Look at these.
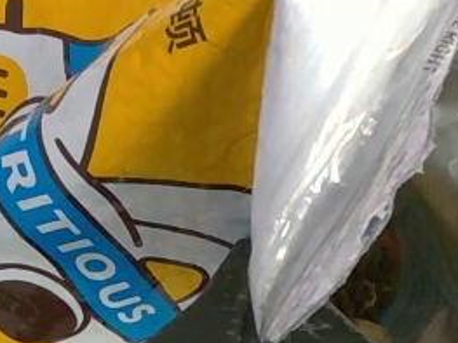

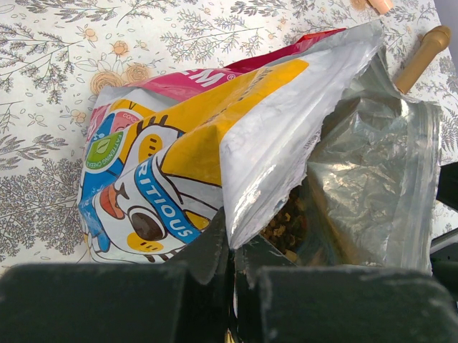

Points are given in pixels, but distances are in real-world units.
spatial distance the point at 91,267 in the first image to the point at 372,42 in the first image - 83 millimeters
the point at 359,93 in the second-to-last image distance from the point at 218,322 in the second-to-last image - 38 millimeters
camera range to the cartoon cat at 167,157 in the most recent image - 157 millimeters
